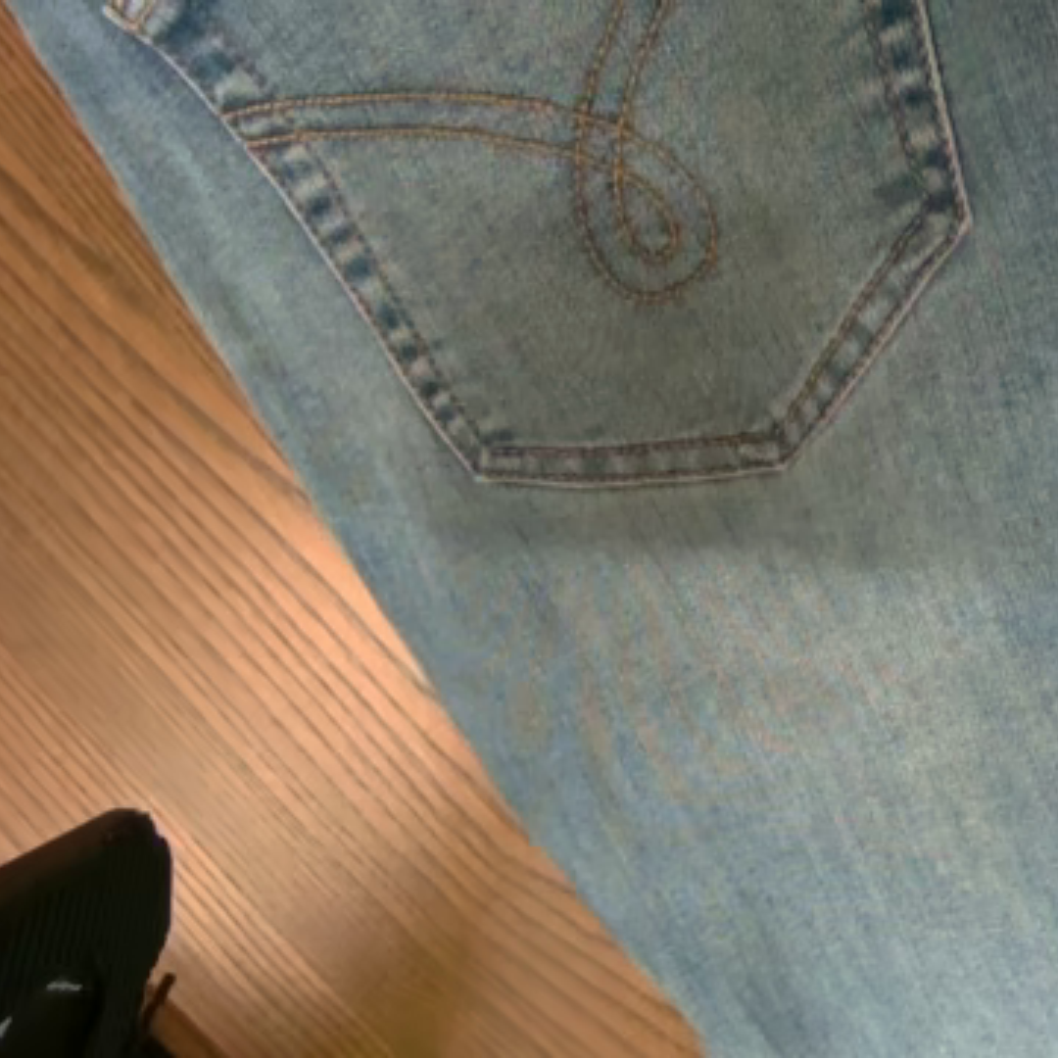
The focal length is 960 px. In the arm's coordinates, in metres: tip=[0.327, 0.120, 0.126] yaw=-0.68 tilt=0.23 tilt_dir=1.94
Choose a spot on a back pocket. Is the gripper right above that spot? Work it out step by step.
Back pocket: at (677, 157)
Spot straight below the gripper: (743, 486)
Offset right in the picture ~ -0.016 m
Offset up in the picture ~ 0.071 m
Picture right, in the arm's axes = (cos(yaw), sin(yaw)) = (cos(-0.68), sin(-0.68)) = (0.778, -0.629)
Picture up, in the arm's axes = (-sin(yaw), cos(yaw)) = (0.629, 0.778)
Move = offset right * picture right + offset up * picture up = -0.016 * (0.778, -0.629) + 0.071 * (0.629, 0.778) = (0.032, 0.065) m
Target = tip + move = (0.327, 0.120) + (0.032, 0.065) = (0.359, 0.185) m
Length of the move = sqrt(0.032**2 + 0.065**2) = 0.072 m
Lined up (within 0.02 m)? 0.072 >= 0.02, so no
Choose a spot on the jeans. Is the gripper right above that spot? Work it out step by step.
Jeans: at (906, 409)
Spot straight below the gripper: (743, 486)
Offset right in the picture ~ 0.035 m
Offset up in the picture ~ 0.020 m
Picture right, in the arm's axes = (cos(yaw), sin(yaw)) = (cos(-0.68), sin(-0.68)) = (0.778, -0.629)
Picture up, in the arm's axes = (-sin(yaw), cos(yaw)) = (0.629, 0.778)
Move = offset right * picture right + offset up * picture up = 0.035 * (0.778, -0.629) + 0.020 * (0.629, 0.778) = (0.040, -0.006) m
Target = tip + move = (0.327, 0.120) + (0.040, -0.006) = (0.367, 0.114) m
Length of the move = sqrt(0.040**2 + (-0.006)**2) = 0.040 m
Lined up (within 0.02 m)? 0.040 >= 0.02, so no
